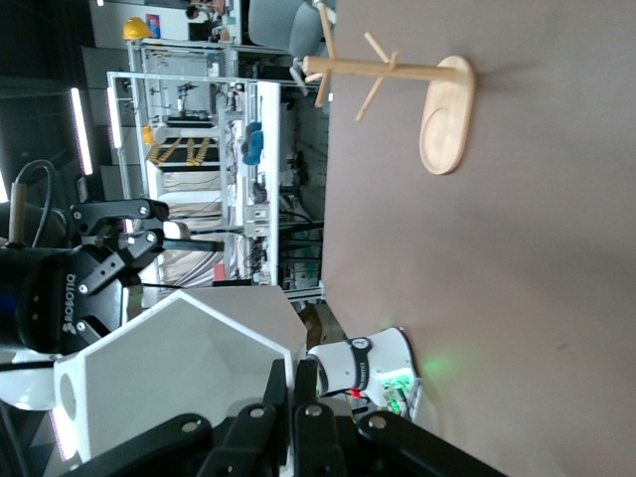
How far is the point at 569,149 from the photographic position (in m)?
0.518

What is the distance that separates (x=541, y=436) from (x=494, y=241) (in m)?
0.317

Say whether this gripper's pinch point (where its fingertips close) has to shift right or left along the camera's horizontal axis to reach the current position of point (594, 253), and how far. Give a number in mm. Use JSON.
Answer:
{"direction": "right", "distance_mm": 368}

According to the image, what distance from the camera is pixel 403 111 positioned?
3.063 ft

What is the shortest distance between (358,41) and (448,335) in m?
0.896

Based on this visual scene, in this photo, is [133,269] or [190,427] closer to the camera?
[190,427]

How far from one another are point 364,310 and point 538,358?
710 millimetres

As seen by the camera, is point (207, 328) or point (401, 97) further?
point (401, 97)

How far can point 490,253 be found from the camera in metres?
0.683

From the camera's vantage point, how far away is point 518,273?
62.2 centimetres

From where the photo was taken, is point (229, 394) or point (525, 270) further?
point (525, 270)

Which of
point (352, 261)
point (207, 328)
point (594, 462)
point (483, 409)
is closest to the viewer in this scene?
point (207, 328)

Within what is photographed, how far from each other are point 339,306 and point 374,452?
4.686ft

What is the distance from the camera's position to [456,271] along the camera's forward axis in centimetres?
77.8

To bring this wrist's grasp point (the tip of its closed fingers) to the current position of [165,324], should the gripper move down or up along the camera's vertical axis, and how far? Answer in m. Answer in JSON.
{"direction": "up", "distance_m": 0.024}

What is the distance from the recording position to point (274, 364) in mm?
155

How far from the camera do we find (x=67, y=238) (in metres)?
0.282

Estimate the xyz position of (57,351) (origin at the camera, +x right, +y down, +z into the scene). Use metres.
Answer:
(-0.183, 0.078, 0.265)

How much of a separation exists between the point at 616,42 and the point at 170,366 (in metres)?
0.581

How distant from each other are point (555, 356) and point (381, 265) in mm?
592

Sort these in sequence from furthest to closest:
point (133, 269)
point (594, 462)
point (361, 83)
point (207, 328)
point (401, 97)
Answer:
point (361, 83)
point (401, 97)
point (594, 462)
point (133, 269)
point (207, 328)

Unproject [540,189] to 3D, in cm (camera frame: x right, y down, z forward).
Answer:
(32.8, -7.6, 57.0)

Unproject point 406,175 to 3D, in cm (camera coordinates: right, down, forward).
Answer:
(21.2, -15.9, 94.5)

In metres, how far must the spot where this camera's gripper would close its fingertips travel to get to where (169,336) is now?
0.058

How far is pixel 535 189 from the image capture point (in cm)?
57.8

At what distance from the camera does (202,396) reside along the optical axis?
184 millimetres

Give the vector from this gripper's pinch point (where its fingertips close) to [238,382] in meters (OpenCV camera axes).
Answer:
(-0.032, 0.014, 0.036)
